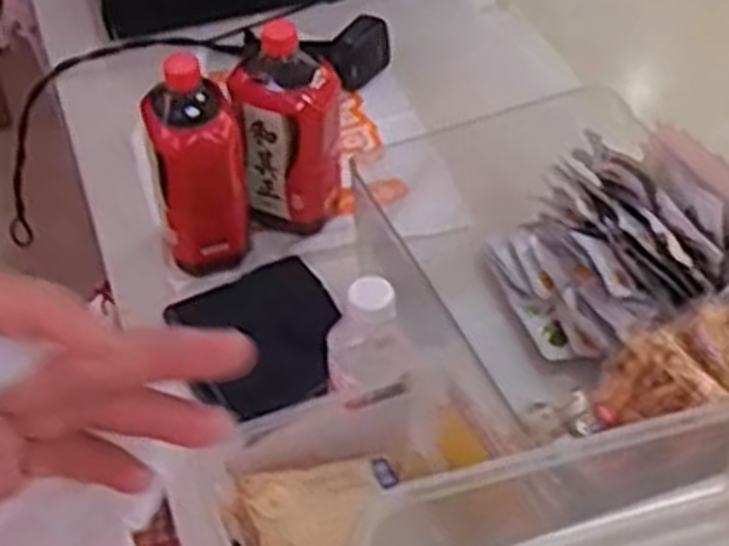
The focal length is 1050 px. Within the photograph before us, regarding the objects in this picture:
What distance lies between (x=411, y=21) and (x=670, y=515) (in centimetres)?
78.6

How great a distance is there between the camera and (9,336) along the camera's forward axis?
0.852ft

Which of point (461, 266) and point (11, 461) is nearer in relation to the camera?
point (11, 461)

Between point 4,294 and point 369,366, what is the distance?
1.707 ft

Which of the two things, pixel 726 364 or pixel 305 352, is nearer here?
pixel 726 364

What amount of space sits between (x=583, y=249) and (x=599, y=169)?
7.4cm

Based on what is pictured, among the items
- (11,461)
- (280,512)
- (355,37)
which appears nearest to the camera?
(11,461)

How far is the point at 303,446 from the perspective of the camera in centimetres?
73.8

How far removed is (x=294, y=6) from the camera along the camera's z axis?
1.150 m

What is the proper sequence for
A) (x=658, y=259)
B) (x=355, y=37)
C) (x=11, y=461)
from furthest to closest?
(x=355, y=37) > (x=658, y=259) > (x=11, y=461)

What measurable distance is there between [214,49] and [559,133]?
0.404 metres

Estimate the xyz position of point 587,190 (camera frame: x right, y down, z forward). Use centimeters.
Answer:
(18.2, -6.8, 87.1)

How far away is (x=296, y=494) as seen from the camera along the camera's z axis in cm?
70.9

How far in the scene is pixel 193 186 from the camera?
2.810 ft

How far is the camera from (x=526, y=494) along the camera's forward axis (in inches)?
25.75

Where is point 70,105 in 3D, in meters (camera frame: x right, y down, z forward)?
(-0.316, -0.180, 1.100)

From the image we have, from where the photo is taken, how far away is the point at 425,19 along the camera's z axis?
1.224m

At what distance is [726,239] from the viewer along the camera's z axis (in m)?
0.810

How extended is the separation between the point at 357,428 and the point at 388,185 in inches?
12.33

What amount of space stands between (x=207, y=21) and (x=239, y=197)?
14.42 inches

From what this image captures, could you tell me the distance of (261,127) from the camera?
0.861 metres

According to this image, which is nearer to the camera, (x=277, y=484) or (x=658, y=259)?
(x=277, y=484)

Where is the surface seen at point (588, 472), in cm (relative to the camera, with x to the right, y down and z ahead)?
(14.1, 12.5, 67.8)
